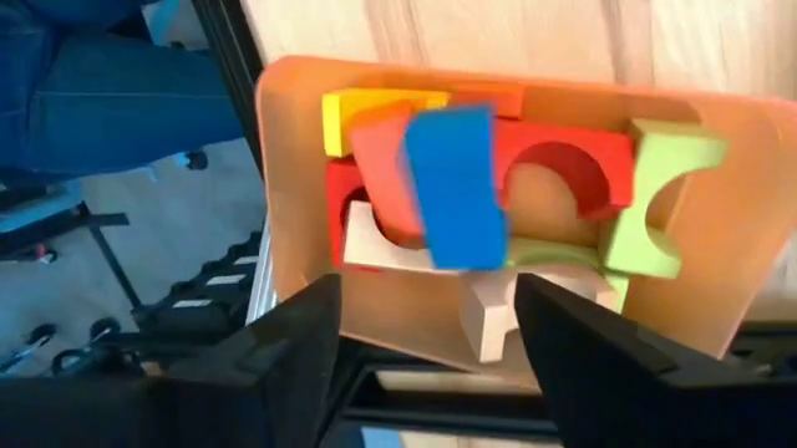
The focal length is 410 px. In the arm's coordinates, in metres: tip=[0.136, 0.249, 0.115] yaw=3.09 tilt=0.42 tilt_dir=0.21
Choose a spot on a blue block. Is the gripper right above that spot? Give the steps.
Blue block: pixel (455, 187)
Where the gripper would land: (483, 206)
Error right in the picture ≈ -0.010 m
Error up in the picture ≈ 0.006 m
Picture right, in the arm's axes = (cos(yaw), sin(yaw)) = (cos(3.09), sin(3.09)) = (-0.999, 0.052)
Picture up, in the arm's axes = (-sin(yaw), cos(yaw)) = (-0.052, -0.999)
Move = error right × picture right + error up × picture up = -0.010 × (-0.999, 0.052) + 0.006 × (-0.052, -0.999) = (0.010, -0.007) m
New position = tip + move = (0.136, 0.249) + (0.010, -0.007) = (0.146, 0.242) m
Length of the move = √(0.010² + (-0.007)²) = 0.012 m
Lined up (within 0.02 m)? 0.012 < 0.02, so yes
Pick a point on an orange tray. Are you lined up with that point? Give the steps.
Orange tray: pixel (280, 224)
Where the gripper would land: (483, 206)
Error right in the picture ≈ -0.093 m
Error up in the picture ≈ -0.023 m
Picture right, in the arm's axes = (cos(yaw), sin(yaw)) = (cos(3.09), sin(3.09)) = (-0.999, 0.052)
Picture up, in the arm's axes = (-sin(yaw), cos(yaw)) = (-0.052, -0.999)
Move = error right × picture right + error up × picture up = -0.093 × (-0.999, 0.052) + (-0.023) × (-0.052, -0.999) = (0.094, 0.018) m
New position = tip + move = (0.136, 0.249) + (0.094, 0.018) = (0.230, 0.267) m
Length of the move = √(0.094² + 0.018²) = 0.096 m
Lined up (within 0.02 m)? 0.096 ≥ 0.02, so no
